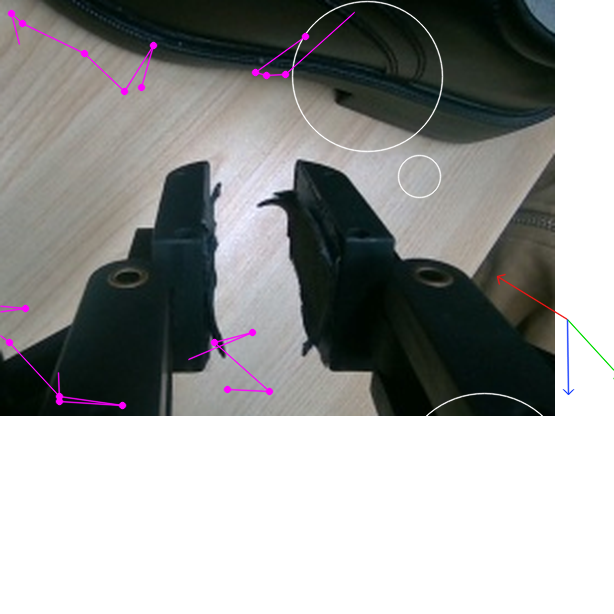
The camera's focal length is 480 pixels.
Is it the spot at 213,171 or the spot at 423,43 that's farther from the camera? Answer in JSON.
{"result": "spot at 213,171"}
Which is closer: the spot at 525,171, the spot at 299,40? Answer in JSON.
{"result": "spot at 299,40"}
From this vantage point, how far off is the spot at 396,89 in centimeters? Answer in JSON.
{"result_cm": 18.4}
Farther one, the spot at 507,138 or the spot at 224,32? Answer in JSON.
{"result": "spot at 507,138"}
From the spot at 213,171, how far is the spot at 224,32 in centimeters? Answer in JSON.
{"result_cm": 5.2}
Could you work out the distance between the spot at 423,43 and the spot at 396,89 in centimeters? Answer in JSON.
{"result_cm": 3.5}
